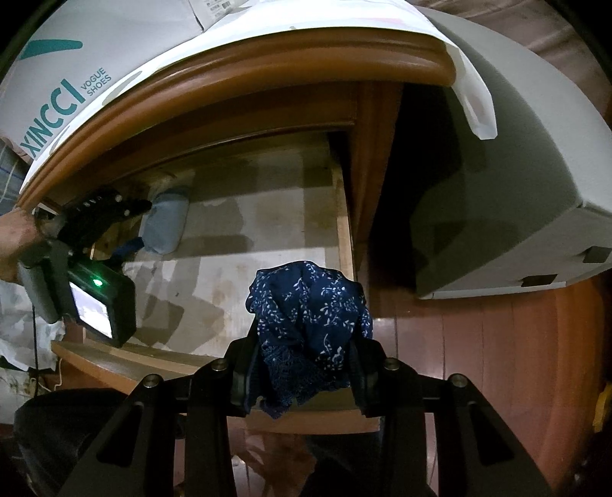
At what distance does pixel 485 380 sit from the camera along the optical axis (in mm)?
390

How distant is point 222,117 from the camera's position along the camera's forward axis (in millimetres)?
133

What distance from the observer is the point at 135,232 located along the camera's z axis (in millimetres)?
318

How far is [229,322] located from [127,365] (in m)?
0.13

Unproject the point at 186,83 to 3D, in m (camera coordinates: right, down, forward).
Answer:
(-0.056, -0.083, 0.078)

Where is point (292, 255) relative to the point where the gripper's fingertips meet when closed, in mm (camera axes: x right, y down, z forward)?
(-17, -41, 142)

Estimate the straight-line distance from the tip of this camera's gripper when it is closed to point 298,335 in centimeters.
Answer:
3.7

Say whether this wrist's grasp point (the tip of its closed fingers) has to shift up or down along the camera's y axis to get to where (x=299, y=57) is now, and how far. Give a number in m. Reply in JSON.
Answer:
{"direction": "up", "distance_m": 0.122}

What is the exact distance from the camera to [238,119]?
0.14m

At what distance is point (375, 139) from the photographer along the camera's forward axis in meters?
0.16

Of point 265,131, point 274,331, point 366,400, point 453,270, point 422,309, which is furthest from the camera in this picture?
point 422,309

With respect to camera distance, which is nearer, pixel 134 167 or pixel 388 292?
pixel 134 167

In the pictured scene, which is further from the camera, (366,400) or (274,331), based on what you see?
(274,331)

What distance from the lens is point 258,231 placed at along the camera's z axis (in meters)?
0.28

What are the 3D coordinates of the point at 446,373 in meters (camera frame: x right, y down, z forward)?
(0.317, 0.257, 0.418)

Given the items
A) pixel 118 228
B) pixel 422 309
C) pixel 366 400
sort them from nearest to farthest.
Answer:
pixel 366 400, pixel 118 228, pixel 422 309

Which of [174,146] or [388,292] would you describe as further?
[388,292]

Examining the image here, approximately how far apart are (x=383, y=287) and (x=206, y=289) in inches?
14.46

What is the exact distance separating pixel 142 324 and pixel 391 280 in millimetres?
480

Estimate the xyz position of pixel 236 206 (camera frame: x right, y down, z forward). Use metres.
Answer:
(-0.093, -0.071, 0.300)

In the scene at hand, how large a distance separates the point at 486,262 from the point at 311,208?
206 mm

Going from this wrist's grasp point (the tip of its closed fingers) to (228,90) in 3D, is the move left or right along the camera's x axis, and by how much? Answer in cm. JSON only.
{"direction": "left", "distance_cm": 3.6}

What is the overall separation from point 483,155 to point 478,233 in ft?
0.25

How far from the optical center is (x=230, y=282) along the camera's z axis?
0.894 feet

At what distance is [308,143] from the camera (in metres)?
0.30

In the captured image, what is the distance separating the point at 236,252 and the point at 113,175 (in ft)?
0.58

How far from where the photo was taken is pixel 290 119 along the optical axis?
5.59 inches
